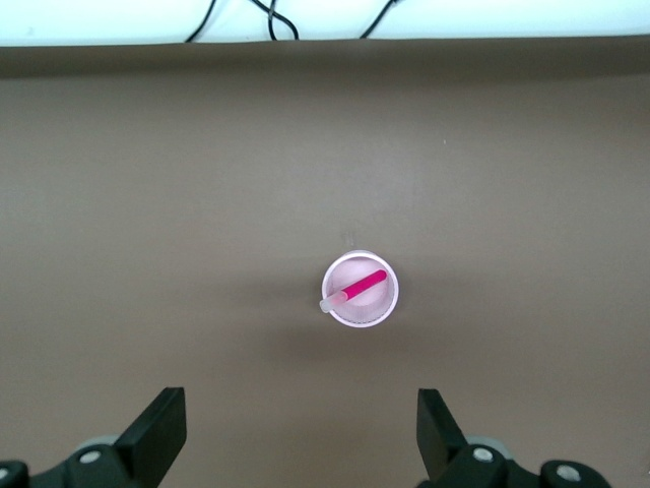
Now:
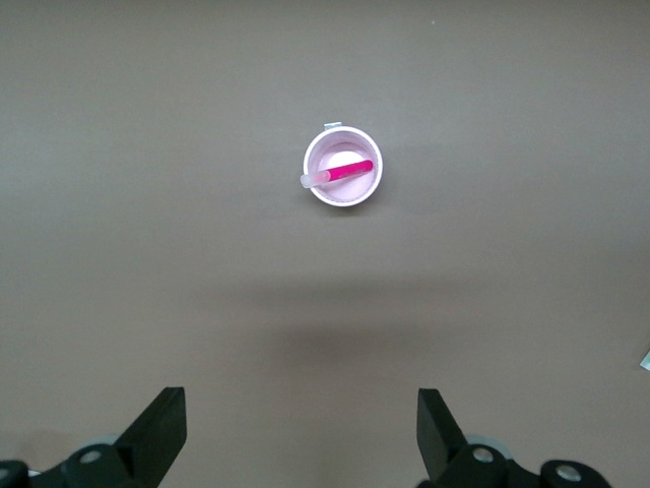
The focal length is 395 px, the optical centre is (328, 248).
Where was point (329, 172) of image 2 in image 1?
[347, 294]
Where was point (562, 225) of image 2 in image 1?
[570, 336]
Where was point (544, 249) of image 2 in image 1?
[553, 359]
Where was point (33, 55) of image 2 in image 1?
[64, 171]
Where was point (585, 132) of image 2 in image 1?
[590, 251]
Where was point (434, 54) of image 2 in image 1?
[445, 177]
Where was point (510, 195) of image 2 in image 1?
[519, 308]
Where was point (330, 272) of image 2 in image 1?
[344, 380]
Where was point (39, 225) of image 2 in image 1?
[59, 328]
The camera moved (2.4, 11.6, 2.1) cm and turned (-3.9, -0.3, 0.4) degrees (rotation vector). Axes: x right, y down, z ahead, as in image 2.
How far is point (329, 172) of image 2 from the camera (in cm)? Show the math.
In image 1: (347, 294)
Lens distortion: small
With the camera's turn undone = (347, 294) rotated by (3.9, 0.3, -0.4) degrees = (349, 267)
Parallax in y = 267 − 172 = 95 px
Pixels from centre = 267 − 248 = 19 px
Depth = (focal length × move down − pixels from centre × move ahead) / parallax = (395 × 11.6 − 19 × 2.1) / 95 = (4582 − 39.9) / 95 = 4542.1 / 95 = 47.8 cm
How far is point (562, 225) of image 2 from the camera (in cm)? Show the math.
In image 1: (570, 336)
Lens distortion: small
With the camera's turn undone = (570, 336) rotated by (3.9, 0.3, -0.4) degrees = (570, 307)
Parallax in y = 307 − 225 = 82 px
Pixels from centre = 307 − 248 = 59 px
Depth = (focal length × move down − pixels from centre × move ahead) / parallax = (395 × 11.6 − 59 × 2.1) / 82 = (4582 − 123.9) / 82 = 4458.1 / 82 = 54.4 cm
